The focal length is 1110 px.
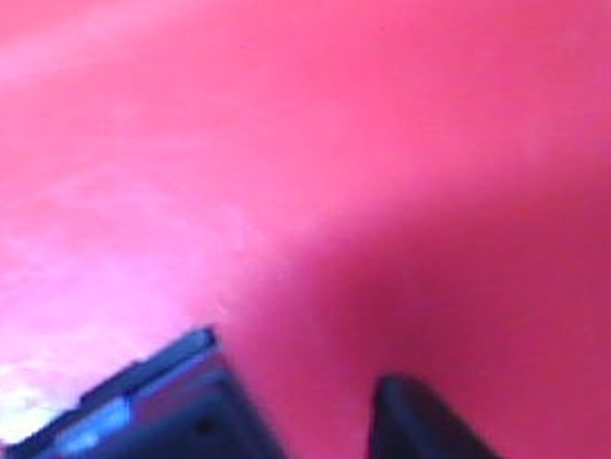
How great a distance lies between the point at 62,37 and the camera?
8.27 inches

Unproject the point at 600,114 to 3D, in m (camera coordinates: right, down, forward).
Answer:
(0.053, -0.021, 0.208)

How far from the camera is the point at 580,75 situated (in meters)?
0.209

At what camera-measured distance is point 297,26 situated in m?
0.209

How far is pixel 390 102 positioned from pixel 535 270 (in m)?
0.040

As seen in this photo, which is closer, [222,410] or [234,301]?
[222,410]

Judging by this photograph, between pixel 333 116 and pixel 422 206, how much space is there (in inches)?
0.91

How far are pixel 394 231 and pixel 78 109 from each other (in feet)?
0.210

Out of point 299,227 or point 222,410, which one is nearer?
point 222,410

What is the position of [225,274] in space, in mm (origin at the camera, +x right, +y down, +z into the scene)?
(-15, 8, 208)

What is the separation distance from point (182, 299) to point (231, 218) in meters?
0.018

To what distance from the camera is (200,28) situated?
0.688ft

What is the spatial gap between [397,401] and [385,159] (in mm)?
104

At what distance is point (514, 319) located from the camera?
0.207 m

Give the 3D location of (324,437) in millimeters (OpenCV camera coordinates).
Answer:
(3, 38, 206)

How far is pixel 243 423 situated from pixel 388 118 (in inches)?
4.50

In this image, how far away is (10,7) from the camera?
0.210 meters

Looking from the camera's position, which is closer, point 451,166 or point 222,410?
point 222,410

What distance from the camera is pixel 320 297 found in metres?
0.208

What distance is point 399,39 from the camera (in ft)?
0.686

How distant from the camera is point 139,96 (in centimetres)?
21.0
